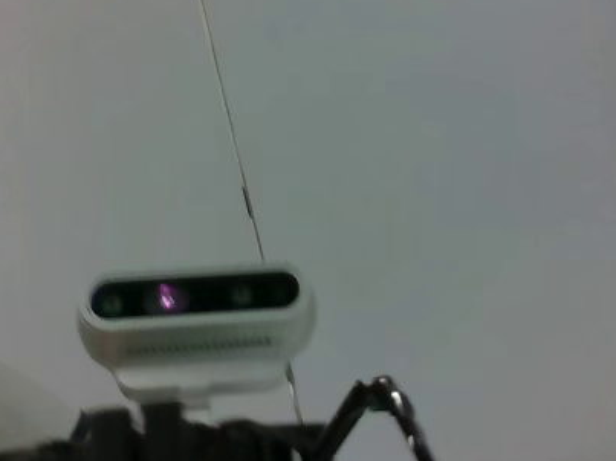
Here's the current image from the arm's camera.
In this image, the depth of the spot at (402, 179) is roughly 0.811 m.
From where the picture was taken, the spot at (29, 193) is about 0.744 m away.
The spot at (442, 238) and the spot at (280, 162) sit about 0.160 m from each other.
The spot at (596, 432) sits 0.852 m from the camera.
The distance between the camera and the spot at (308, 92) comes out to 0.790 m.
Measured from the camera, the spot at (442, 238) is 0.820 m away.
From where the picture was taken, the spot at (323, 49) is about 0.792 m away.
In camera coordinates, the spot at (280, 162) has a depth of 0.787 m.
